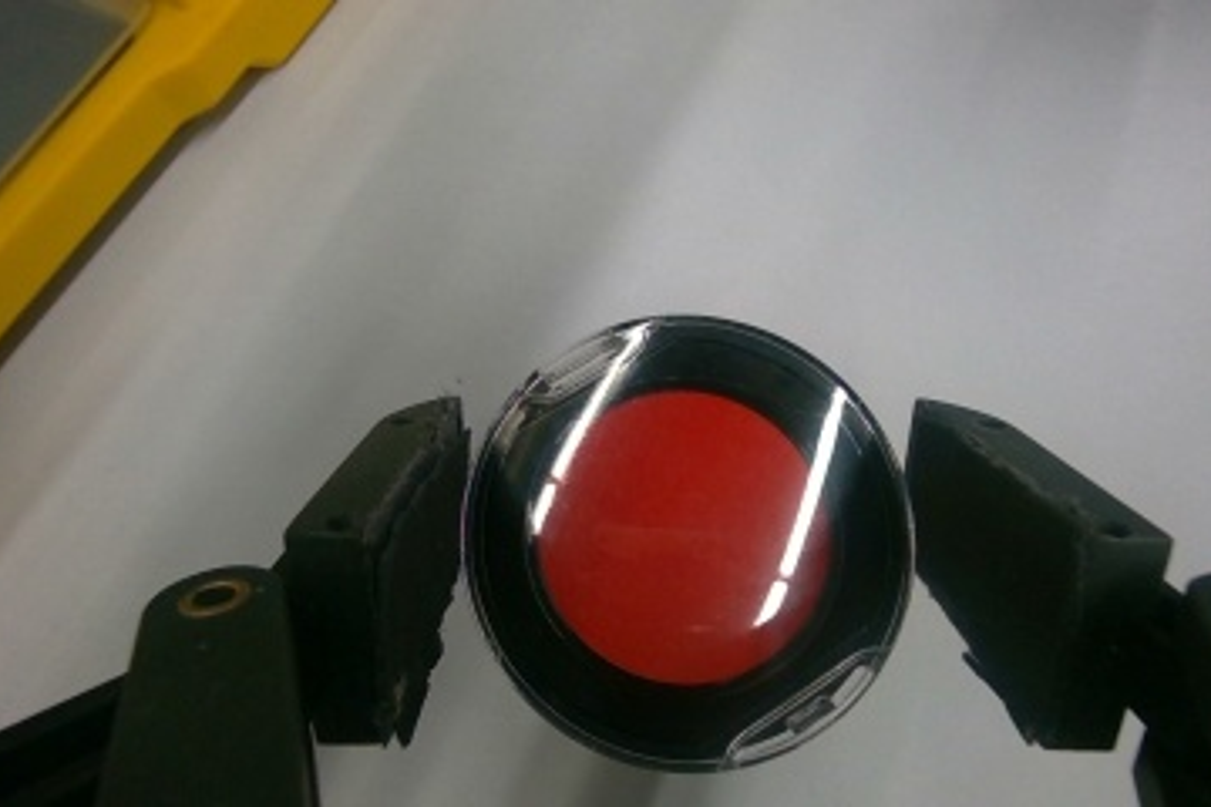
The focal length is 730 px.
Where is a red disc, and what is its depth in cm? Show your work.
Pixel: (677, 529)
Opposite edges: (584, 437), (788, 642)
Size in the image = sqrt((788 - 584)^2 + (642 - 437)^2) = 289 px
Physical size: about 3.3 cm
Distance from the camera = focal length * physical size / size in the image = 730 * 3.3 / 289 = 8.3 cm
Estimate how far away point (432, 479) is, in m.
0.083
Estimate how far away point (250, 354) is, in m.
0.175
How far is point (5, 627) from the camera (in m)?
0.152
